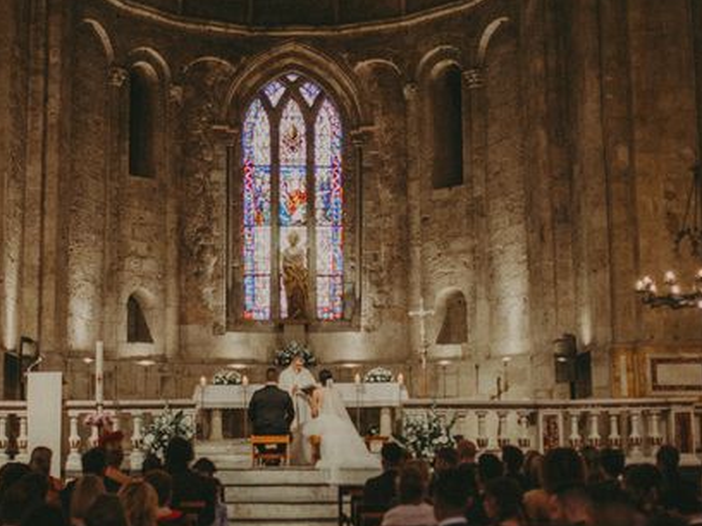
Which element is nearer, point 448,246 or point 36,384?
point 36,384

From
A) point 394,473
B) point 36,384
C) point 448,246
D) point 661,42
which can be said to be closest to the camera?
point 394,473

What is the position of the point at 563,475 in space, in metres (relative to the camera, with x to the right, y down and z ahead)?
(1.44, 1.44, 8.34)

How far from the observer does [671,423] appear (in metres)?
17.8

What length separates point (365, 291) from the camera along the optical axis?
2878 centimetres

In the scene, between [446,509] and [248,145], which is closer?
[446,509]

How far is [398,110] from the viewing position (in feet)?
96.2

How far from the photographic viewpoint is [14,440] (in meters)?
17.9

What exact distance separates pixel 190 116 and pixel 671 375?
45.7 ft

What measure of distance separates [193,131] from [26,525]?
24.6 metres

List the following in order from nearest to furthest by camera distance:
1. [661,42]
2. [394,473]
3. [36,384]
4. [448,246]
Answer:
[394,473] < [36,384] < [661,42] < [448,246]

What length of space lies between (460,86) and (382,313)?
573cm

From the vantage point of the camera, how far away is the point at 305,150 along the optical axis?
29809 mm

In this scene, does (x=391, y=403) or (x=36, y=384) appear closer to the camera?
(x=36, y=384)

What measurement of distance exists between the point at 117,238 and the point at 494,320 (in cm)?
855

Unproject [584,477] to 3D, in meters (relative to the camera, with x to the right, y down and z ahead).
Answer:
(1.59, 1.46, 8.40)

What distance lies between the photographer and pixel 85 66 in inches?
1048

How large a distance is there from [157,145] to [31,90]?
5.24 metres

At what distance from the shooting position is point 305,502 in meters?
15.8

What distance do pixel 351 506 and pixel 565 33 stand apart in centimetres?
1428

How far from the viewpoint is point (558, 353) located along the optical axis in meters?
22.3

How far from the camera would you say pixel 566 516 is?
6.98m

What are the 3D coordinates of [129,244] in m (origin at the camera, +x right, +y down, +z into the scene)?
(-5.00, -0.41, 27.46)
